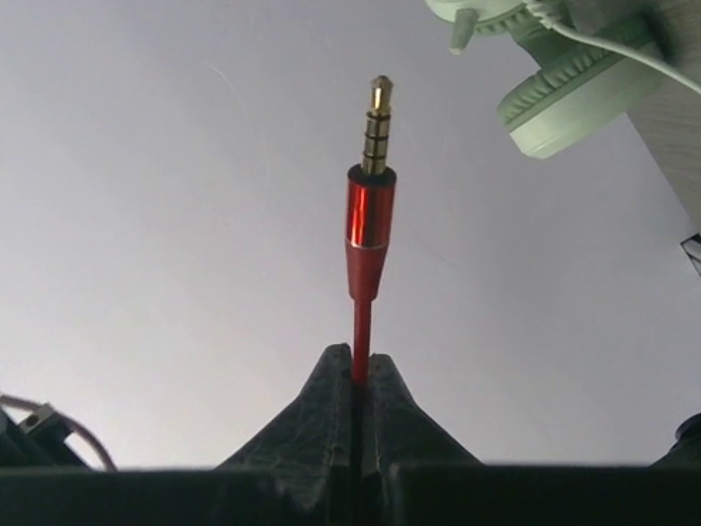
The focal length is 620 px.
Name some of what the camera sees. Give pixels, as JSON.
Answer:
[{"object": "thin red cable", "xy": [357, 326]}]

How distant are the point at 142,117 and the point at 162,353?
275 millimetres

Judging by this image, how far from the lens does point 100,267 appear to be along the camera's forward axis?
0.728m

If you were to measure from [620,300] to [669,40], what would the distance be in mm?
379

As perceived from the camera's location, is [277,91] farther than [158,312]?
No

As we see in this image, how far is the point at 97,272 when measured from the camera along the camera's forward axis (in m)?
0.730

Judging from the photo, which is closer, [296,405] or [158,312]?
[296,405]

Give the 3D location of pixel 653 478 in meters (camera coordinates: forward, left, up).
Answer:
(0.033, -0.017, -0.012)

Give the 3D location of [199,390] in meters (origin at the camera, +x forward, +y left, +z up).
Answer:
(0.754, 0.184, -0.156)

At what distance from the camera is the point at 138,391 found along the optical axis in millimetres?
763

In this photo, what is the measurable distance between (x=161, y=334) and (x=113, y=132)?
0.776 feet

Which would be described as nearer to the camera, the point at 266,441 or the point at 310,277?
the point at 266,441

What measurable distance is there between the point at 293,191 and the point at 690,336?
46.8cm

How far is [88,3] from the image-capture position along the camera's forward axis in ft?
2.147

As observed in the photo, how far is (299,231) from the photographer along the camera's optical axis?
688mm

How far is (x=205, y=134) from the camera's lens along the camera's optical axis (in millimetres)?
674

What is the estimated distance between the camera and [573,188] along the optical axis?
642 mm

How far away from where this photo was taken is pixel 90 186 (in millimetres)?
705
